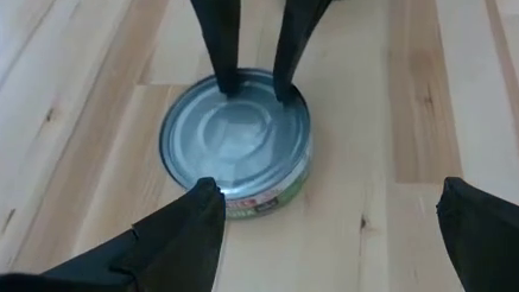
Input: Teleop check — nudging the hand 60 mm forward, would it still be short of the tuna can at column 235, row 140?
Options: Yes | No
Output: Yes
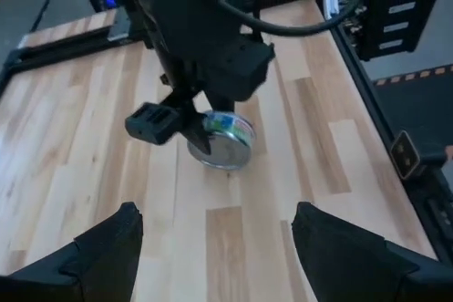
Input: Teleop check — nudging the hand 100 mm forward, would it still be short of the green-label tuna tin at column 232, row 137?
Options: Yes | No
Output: Yes
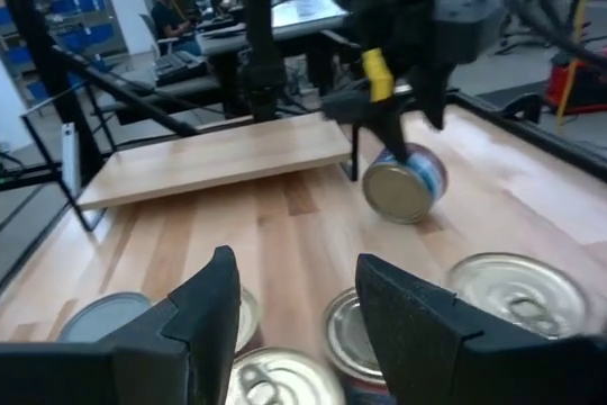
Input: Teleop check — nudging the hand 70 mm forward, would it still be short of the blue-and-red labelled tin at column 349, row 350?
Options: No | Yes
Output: Yes
